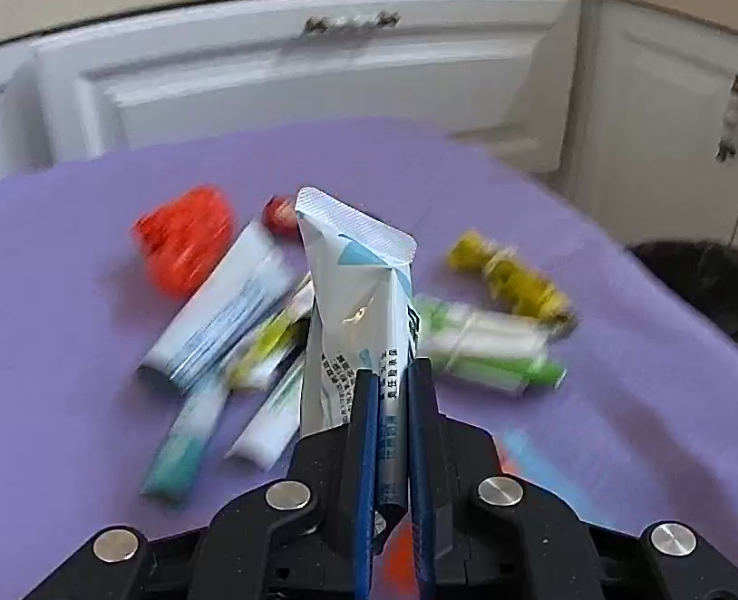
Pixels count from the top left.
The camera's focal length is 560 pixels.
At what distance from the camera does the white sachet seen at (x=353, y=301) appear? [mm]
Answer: 138
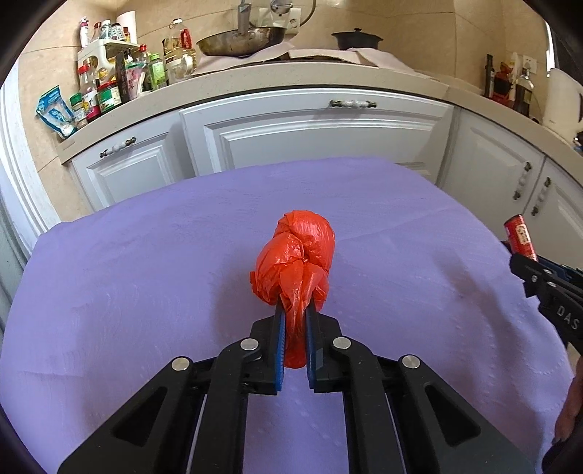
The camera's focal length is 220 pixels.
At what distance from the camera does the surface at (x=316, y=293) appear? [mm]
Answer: 120
